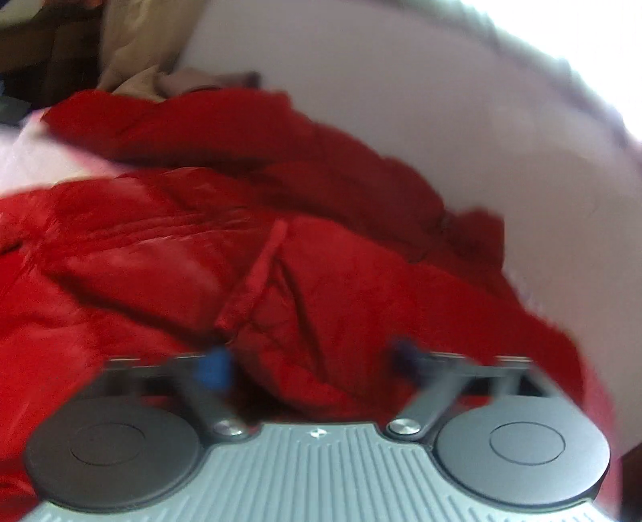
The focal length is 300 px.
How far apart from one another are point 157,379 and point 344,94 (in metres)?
0.49

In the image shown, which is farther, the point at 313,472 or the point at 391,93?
the point at 391,93

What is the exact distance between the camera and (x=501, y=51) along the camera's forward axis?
0.882ft

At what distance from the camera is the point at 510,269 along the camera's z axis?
15.34 inches

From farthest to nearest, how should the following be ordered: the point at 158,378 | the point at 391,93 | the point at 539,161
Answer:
the point at 391,93, the point at 539,161, the point at 158,378

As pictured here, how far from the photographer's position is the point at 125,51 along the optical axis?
19.22 inches

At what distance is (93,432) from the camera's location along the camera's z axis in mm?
44

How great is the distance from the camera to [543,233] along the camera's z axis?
341 millimetres

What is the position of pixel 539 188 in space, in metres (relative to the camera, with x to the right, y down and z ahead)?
(0.312, -0.117, 0.324)

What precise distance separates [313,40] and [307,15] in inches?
2.33

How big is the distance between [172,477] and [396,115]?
1.580ft

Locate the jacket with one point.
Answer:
(280, 224)

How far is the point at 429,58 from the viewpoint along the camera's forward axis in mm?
334

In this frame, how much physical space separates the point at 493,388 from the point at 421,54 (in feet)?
1.50

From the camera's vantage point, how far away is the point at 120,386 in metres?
0.07

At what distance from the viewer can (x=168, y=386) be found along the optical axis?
0.243ft

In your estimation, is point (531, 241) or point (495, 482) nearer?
point (495, 482)

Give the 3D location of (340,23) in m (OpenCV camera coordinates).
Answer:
(0.038, -0.419, 0.374)
